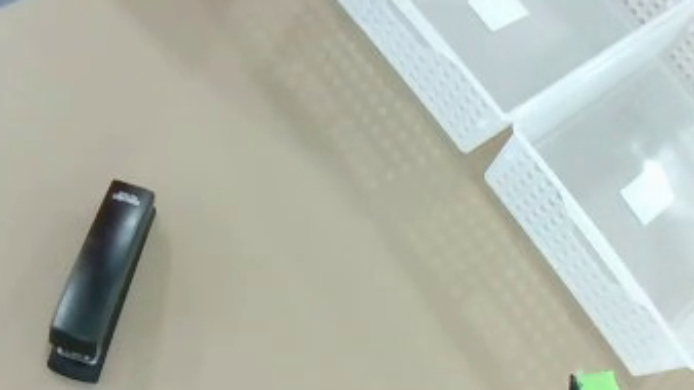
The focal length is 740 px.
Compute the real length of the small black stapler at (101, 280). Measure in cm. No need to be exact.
~12 centimeters
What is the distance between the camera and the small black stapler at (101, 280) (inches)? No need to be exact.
~16 inches
